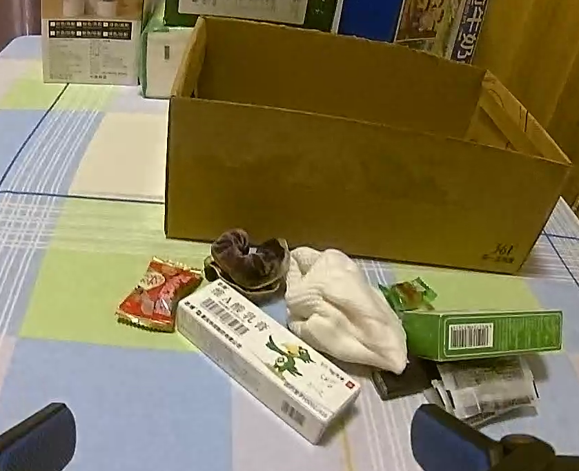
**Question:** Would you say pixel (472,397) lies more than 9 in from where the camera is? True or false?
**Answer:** true

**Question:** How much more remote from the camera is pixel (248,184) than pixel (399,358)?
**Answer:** 2.8 in

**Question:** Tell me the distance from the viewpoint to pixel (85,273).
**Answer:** 15.2 in

